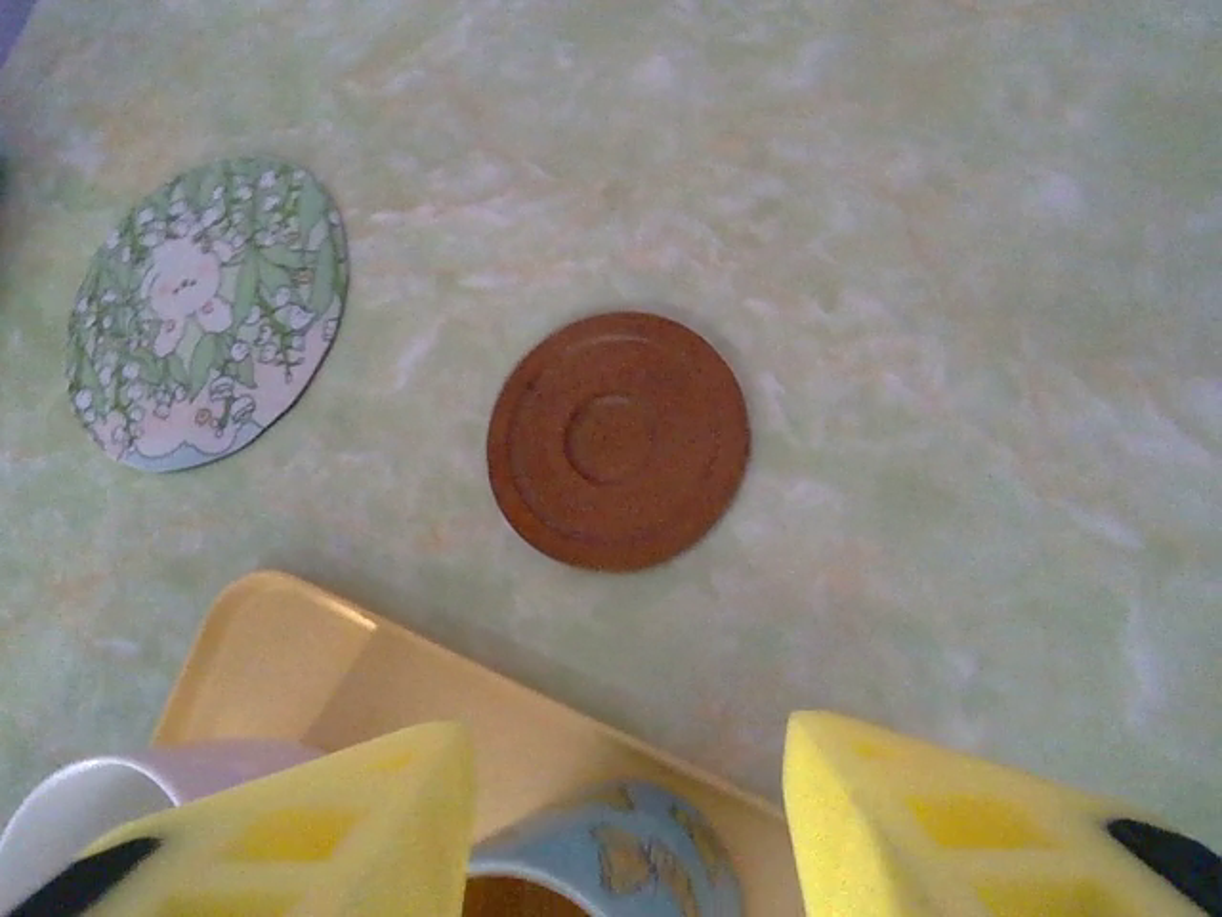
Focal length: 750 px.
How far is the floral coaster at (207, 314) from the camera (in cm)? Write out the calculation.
True size ≈ 18.3 cm
Edge pixels: (111, 455), (303, 168)
Apparent size = √((303 − 111)² + (455 − 168)²) = 345 px
Depth = focal length × true size ÷ apparent size = 750 × 18.3 ÷ 345 = 39.8 cm
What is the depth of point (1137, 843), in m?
0.06
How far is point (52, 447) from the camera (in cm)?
40.2
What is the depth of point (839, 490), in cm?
28.4
